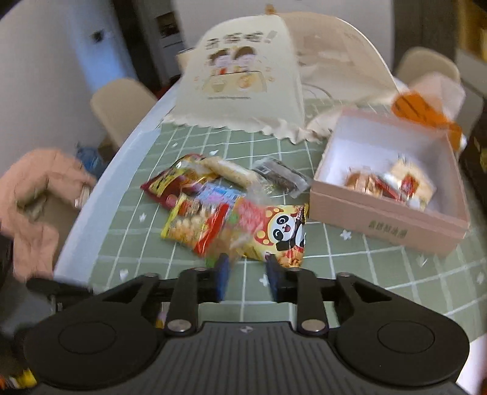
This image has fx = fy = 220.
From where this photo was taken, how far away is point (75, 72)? Approximately 1501 millimetres.
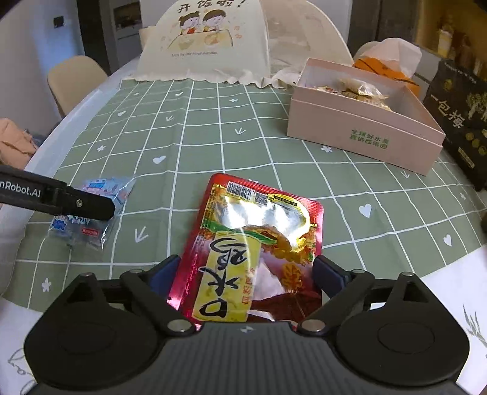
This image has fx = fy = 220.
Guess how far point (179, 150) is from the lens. 248 millimetres.
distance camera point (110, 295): Depth: 70 millimetres.
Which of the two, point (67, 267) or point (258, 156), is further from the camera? Point (258, 156) sits farther back.
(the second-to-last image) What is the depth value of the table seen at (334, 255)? That's 241 millimetres.
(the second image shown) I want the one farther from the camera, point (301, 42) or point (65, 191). Point (301, 42) sits farther back.
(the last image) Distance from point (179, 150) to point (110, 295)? I get 204 millimetres.
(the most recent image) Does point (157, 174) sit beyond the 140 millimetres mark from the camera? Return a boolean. True
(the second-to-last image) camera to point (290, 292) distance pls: Close to 87 millimetres.
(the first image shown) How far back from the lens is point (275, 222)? I'd say 258 millimetres.
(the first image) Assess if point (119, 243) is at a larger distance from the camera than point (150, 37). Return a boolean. False
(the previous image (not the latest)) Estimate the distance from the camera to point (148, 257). That's 283 millimetres.
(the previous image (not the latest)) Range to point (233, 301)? The depth is 228 millimetres.
